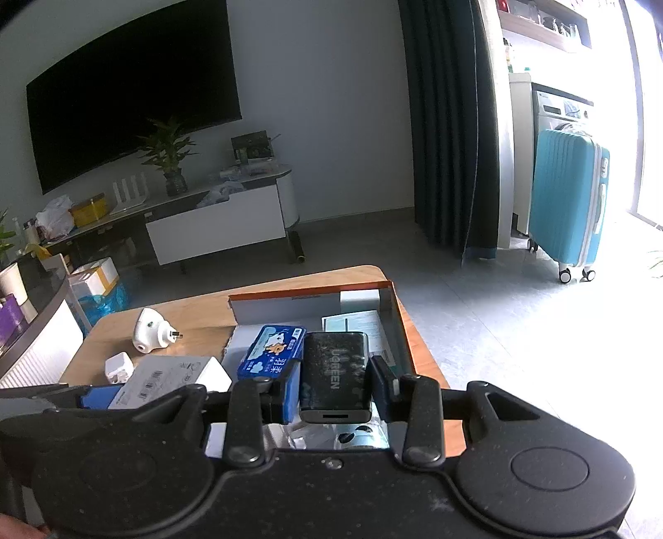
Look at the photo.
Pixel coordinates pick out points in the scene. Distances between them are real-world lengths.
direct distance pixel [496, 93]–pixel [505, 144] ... 21.1 cm
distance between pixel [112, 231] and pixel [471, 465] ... 167.1 cm
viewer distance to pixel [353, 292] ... 36.2 cm
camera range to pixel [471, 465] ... 5.0 cm
